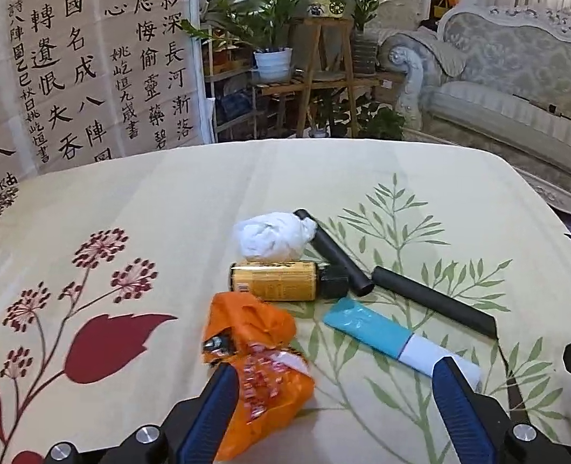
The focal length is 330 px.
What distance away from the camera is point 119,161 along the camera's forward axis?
0.409 metres

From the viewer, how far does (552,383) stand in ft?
0.433

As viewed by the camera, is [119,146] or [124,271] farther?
[119,146]

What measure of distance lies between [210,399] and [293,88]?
51.37 inches

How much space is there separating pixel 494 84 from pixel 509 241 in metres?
2.012

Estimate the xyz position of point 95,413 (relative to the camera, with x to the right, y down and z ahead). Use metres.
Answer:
(-0.113, 0.094, 0.143)

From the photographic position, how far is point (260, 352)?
0.131 meters

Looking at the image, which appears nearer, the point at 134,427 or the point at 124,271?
the point at 134,427

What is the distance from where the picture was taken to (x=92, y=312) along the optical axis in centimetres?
20.2

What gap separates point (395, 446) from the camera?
124 mm

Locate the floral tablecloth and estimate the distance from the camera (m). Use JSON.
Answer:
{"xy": [115, 201], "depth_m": 0.321}

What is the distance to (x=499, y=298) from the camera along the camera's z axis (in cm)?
18.9

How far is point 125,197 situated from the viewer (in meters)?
0.324

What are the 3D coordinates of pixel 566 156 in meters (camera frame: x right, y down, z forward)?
(1.263, -0.420, 1.096)

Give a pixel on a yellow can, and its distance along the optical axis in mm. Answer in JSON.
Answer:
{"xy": [277, 281], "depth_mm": 189}

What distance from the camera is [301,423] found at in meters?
0.139

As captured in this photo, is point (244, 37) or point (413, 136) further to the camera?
point (413, 136)

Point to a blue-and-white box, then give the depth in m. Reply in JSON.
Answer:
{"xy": [384, 339], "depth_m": 0.165}

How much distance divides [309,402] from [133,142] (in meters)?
1.029

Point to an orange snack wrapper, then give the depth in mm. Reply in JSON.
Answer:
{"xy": [260, 368], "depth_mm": 126}

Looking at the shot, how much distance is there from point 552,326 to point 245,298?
0.201m

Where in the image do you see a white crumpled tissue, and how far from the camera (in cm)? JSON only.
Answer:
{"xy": [274, 236], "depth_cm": 20.1}
